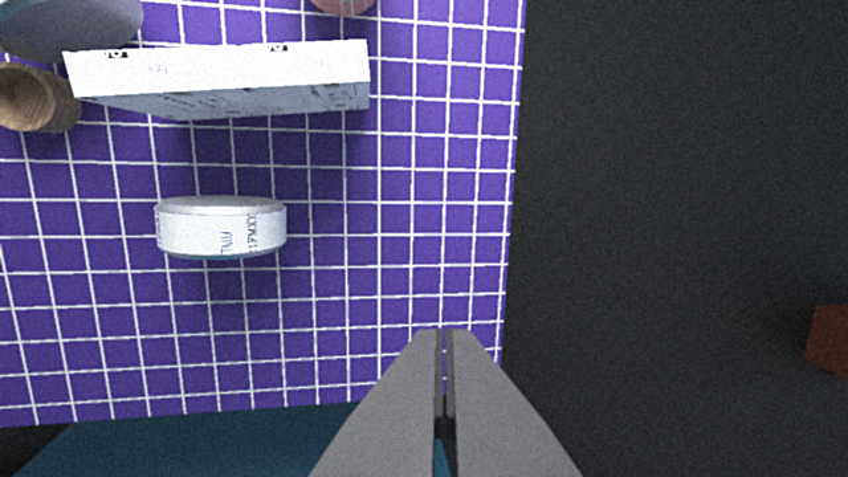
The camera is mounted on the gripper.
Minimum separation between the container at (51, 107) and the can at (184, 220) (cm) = 9.4
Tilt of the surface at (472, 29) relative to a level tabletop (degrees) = 0
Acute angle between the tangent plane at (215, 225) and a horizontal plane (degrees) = 11
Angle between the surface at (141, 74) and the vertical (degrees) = 90
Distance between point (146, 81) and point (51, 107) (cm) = 13.7
